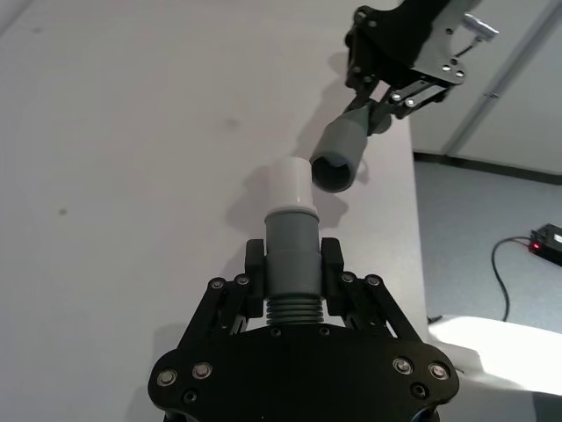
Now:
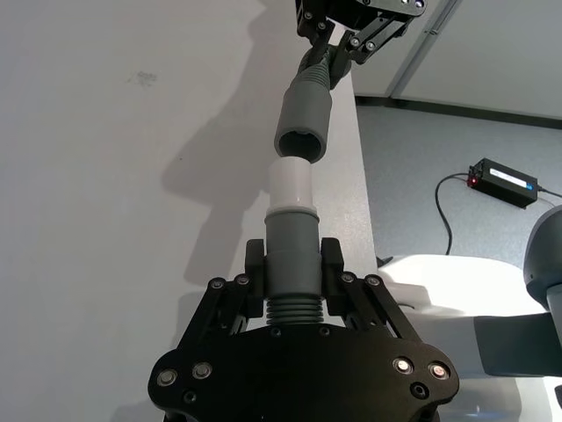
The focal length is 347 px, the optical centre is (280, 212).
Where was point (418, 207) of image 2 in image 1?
[472, 267]
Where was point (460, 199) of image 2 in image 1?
[520, 264]
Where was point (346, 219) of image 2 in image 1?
[397, 261]
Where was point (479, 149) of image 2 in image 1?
[542, 213]
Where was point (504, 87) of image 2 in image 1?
out of view
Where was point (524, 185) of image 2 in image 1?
out of view
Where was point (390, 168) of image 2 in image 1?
[443, 225]
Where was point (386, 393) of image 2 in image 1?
on the gripper
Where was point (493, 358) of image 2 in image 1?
out of view
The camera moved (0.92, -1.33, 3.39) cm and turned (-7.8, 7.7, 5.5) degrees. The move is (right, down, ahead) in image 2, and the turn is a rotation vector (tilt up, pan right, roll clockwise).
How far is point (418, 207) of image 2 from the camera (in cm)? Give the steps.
Match in image 1: (472, 267)
Lens distortion: small
With the camera's turn undone = (472, 267) rotated by (7.8, -7.7, -5.5) degrees = (416, 202)
Disparity in y = 202 - 207 = -5 px, too small to triangulate
Estimated depth ≈ 113.7 cm
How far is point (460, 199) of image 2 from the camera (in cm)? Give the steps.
Match in image 1: (520, 264)
Lens distortion: small
With the camera's turn undone = (520, 264) rotated by (7.8, -7.7, -5.5) degrees = (457, 195)
Disparity in y = 195 - 199 = -4 px, too small to triangulate
Estimated depth ≈ 120.7 cm
